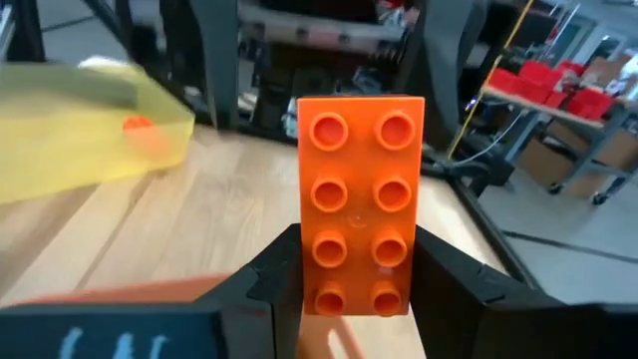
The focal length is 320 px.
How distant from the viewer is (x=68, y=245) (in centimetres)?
28.9

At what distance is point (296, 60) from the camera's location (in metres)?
0.166

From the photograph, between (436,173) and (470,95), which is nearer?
(470,95)

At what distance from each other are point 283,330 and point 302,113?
0.166ft

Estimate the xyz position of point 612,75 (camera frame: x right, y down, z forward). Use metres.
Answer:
(2.418, -0.872, 2.631)

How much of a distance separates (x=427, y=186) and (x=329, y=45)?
480 mm

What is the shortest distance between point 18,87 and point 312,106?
0.493 m

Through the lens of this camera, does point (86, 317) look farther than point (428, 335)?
No

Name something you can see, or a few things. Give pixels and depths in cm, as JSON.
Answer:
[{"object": "orange eight-stud brick", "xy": [360, 203], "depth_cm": 8.7}]

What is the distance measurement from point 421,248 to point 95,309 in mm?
72

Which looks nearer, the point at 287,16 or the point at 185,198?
the point at 287,16

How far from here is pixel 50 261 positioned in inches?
10.73

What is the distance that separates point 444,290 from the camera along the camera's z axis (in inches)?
2.84

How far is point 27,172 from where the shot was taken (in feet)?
0.991

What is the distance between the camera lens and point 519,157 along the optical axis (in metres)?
3.294

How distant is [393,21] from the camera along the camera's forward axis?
158 mm

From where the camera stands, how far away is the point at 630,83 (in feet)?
8.318

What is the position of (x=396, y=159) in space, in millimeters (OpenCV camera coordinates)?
(20, -6, 83)
